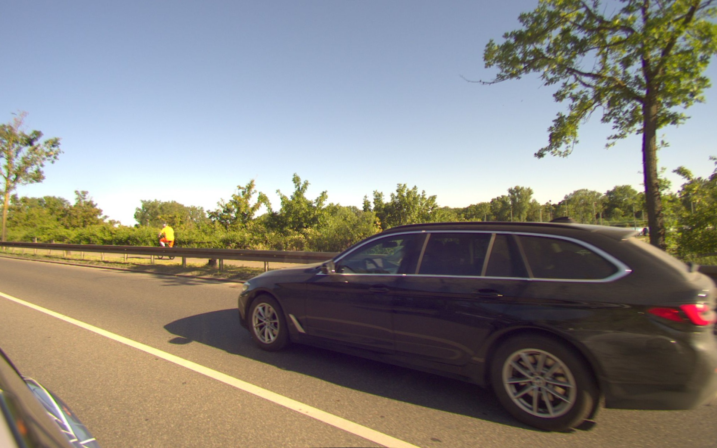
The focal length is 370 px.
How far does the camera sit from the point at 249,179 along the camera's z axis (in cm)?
2174

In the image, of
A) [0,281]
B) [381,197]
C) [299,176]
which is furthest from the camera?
[299,176]

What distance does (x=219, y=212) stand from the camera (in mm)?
21730

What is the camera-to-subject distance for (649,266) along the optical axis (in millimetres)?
2775

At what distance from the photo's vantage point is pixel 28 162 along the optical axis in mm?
26101

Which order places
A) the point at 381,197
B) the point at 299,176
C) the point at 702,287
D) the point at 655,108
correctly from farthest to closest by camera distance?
1. the point at 299,176
2. the point at 381,197
3. the point at 655,108
4. the point at 702,287

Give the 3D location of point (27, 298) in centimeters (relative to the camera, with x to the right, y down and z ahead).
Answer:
(-696, 159, 798)

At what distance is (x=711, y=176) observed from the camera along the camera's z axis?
8959 millimetres

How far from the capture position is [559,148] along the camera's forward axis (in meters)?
8.56

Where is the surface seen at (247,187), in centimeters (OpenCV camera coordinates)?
(-610, -195, 2146)

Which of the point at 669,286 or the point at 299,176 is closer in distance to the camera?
the point at 669,286

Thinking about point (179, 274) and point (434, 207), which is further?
point (434, 207)

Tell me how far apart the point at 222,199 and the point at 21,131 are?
16.9 meters

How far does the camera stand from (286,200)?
19248 millimetres

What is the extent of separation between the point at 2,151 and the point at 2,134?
1.59 meters

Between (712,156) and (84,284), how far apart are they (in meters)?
16.3

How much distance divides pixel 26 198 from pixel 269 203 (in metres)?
53.1

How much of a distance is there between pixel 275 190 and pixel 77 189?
26.2 meters

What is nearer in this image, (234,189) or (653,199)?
(653,199)

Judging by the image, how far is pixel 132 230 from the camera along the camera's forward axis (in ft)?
79.9

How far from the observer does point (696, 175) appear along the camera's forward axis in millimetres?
9966

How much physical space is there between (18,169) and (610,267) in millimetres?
35010

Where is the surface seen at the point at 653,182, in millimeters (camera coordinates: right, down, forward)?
(5089, -665, 6304)
